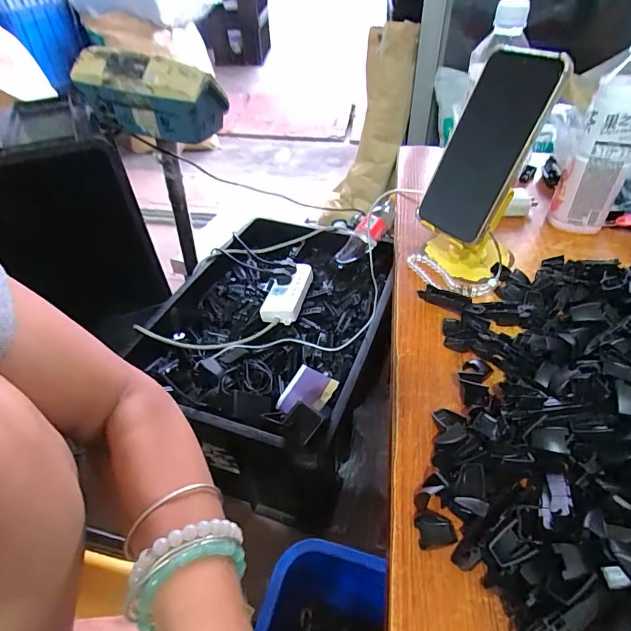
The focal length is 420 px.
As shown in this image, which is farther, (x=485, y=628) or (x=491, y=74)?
(x=491, y=74)

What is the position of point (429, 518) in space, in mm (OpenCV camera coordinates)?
(71, 125, 255)

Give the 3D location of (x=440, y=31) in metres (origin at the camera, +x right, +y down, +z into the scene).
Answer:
(0.444, -1.008, 1.488)

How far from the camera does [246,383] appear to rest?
2.537 feet

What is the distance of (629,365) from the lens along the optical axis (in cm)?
28.1

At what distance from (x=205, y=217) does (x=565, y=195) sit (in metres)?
1.437

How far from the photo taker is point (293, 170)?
2.070 metres

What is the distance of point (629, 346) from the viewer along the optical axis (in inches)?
11.41

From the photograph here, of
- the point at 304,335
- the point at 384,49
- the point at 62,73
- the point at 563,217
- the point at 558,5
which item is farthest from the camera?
the point at 62,73

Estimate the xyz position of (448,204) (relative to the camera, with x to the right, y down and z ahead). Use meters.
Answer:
(0.139, -0.116, 0.436)

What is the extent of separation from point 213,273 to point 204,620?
2.784 feet

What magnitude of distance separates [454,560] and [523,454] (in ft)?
0.260

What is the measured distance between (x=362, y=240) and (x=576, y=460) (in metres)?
0.825

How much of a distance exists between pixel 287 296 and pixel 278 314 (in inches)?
2.24

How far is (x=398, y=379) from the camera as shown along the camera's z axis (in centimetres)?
34.3

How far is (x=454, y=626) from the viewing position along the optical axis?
0.718ft

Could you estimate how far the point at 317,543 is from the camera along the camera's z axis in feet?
1.700

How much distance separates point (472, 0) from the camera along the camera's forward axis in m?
2.087

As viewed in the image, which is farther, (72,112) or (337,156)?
(337,156)

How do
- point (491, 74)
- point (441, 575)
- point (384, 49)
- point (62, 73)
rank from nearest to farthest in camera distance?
point (441, 575)
point (491, 74)
point (384, 49)
point (62, 73)

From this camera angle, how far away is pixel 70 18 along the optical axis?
2.007 meters

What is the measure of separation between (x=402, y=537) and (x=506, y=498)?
0.068m

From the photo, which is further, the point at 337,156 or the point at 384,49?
the point at 337,156
